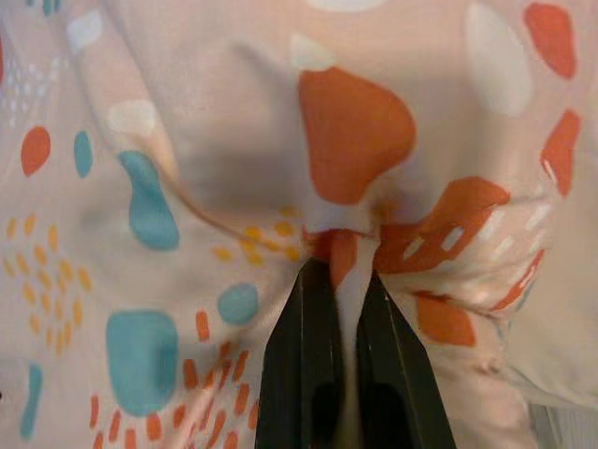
camera-to-pixel (237, 103) distance (cm) = 7.5
camera-to-pixel (91, 365) distance (cm) = 11.8
camera-to-pixel (44, 379) distance (cm) = 13.2
camera-to-pixel (579, 50) distance (cm) = 7.8
camera-to-pixel (338, 45) distance (cm) = 7.0
camera-to-pixel (455, 261) distance (cm) = 9.1
pixel (495, 179) observed depth (cm) = 8.3
